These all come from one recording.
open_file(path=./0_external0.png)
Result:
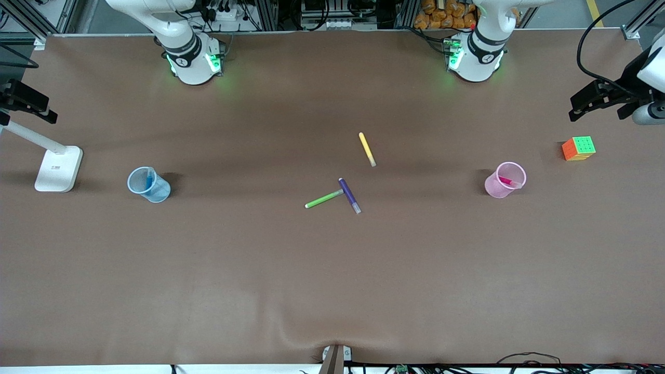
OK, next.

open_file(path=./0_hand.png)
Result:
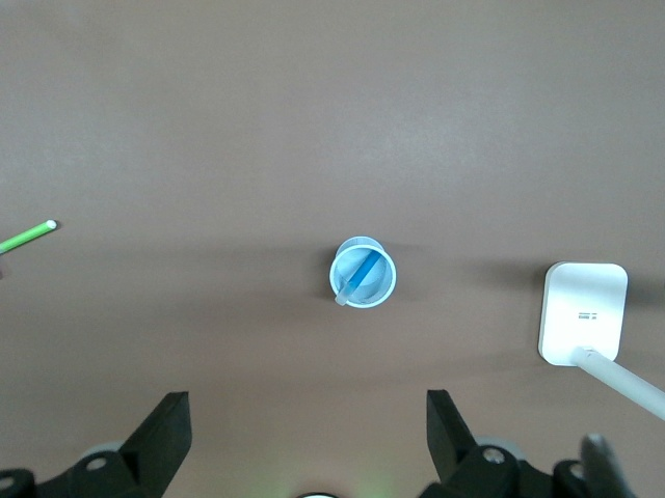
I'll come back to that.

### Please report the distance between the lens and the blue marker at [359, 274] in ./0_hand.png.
Around 59.1 cm

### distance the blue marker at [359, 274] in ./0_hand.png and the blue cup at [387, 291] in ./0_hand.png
Around 5.6 cm

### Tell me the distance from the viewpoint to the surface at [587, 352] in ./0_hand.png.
Around 61.3 cm

